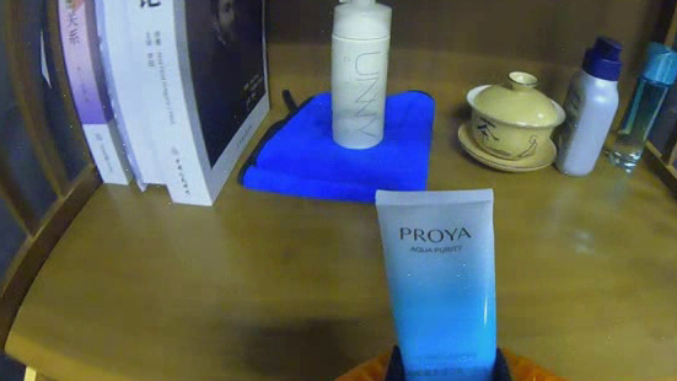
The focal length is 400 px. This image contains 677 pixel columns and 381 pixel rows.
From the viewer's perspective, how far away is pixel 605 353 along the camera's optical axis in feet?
0.567

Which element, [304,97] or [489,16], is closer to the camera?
[489,16]

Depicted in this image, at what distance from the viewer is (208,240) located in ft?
0.873

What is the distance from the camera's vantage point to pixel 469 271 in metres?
0.117

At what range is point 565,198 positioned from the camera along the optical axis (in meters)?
0.287

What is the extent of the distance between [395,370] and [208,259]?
164mm

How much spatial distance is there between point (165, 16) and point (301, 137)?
16.0 centimetres

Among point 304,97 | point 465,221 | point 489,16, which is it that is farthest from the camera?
point 304,97

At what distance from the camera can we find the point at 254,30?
332mm

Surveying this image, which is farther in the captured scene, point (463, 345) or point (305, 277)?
point (305, 277)

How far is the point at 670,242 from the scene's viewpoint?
233 millimetres

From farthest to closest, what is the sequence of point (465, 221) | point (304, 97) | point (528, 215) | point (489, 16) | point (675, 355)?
point (304, 97)
point (489, 16)
point (528, 215)
point (675, 355)
point (465, 221)

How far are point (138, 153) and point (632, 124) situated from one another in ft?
1.406

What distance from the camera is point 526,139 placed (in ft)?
0.931

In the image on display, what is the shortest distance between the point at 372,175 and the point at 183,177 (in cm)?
13.9

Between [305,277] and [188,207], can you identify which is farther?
[188,207]

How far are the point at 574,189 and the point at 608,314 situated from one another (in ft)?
0.462

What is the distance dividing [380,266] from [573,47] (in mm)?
314

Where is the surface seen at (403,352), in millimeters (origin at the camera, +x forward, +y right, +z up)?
(126, 19, -63)

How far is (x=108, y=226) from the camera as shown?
277mm

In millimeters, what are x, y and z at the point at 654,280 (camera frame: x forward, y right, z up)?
(207, 211, -75)

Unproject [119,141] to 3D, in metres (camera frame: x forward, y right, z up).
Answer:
(0.288, -0.180, 0.042)

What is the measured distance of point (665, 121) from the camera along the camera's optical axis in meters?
0.298
